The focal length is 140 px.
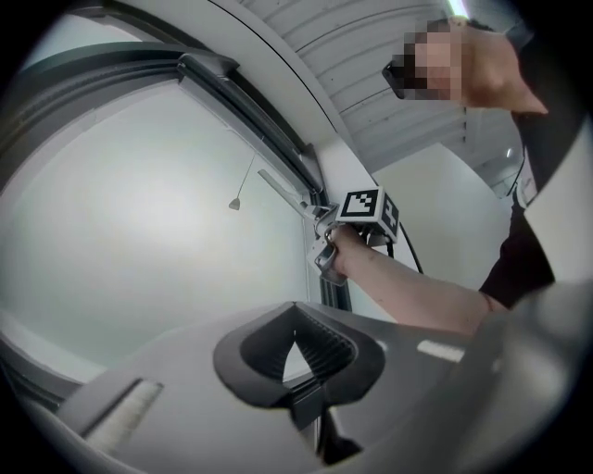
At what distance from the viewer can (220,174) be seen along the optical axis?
0.323 m

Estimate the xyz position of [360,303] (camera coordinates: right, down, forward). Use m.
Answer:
(0.217, 0.219, 0.417)

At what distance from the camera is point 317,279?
0.457 meters

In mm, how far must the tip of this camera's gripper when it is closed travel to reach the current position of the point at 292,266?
330

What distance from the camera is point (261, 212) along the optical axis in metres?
0.408

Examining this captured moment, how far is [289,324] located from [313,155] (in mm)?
1118

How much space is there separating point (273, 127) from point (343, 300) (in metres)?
1.162

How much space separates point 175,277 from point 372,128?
1.880m

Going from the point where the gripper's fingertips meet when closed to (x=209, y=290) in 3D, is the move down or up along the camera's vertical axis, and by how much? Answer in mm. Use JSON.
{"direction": "down", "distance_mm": 37}

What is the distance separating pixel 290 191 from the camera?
626 millimetres

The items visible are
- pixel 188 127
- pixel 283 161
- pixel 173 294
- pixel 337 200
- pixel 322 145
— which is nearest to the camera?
pixel 173 294

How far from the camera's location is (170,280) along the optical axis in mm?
163

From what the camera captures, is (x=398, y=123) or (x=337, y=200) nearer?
(x=337, y=200)

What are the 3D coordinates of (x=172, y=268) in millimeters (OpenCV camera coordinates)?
(-189, 47, 173)

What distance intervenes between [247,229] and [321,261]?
8.20 inches

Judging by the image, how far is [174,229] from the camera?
0.194 m

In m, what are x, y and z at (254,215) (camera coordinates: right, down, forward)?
(-0.115, -0.062, 0.377)

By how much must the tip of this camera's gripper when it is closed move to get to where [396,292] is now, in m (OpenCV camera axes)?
(0.119, 0.016, 0.038)

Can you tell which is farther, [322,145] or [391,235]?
[322,145]

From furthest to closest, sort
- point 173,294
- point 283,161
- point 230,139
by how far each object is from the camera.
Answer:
point 283,161
point 230,139
point 173,294

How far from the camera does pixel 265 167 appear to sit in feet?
1.714

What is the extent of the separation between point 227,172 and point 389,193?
0.606 meters

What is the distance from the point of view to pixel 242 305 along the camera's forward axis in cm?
24.9

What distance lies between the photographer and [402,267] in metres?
0.161

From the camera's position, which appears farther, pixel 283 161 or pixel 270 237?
pixel 283 161

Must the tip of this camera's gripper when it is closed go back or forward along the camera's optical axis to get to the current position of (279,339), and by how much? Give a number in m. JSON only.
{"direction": "back", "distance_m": 0.027}

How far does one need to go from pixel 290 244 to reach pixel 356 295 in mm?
287
